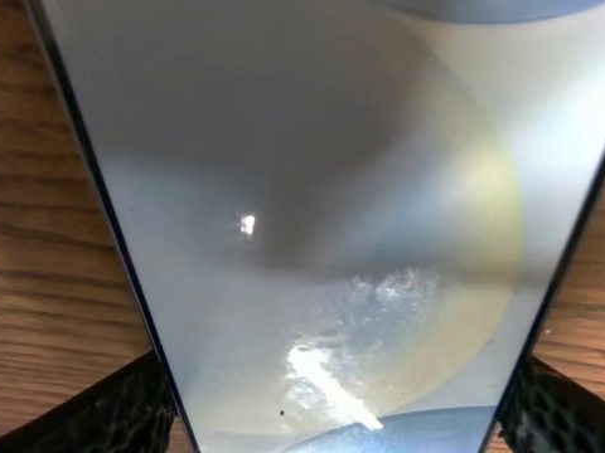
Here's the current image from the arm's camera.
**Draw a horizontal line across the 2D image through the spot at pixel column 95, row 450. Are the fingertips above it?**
yes

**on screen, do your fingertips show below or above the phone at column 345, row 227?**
below

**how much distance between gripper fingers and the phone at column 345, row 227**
44mm

